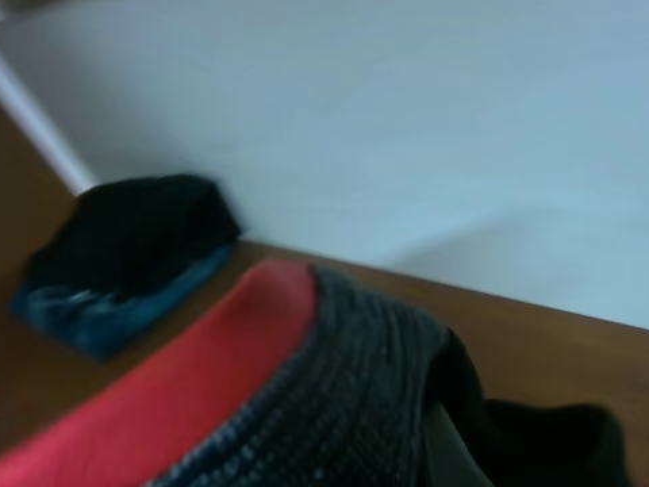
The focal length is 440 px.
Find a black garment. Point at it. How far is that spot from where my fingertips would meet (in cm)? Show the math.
Where the fingertips would meet: pixel (389, 403), depth ≈ 9.5 cm
Black garment: pixel (146, 225), depth ≈ 57.4 cm
Forward = object depth − fingertip depth = 57.4 − 9.5 = 47.9 cm
Right of the fingertips ≈ -32.1 cm
Down from the fingertips ≈ -5.7 cm
Total distance = √(forward² + right² + down²) = √(47.9² + (-32.1)² + (-5.7)²) = 57.9 cm
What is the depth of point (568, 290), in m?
0.437
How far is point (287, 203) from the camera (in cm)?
59.7
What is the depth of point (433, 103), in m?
0.383
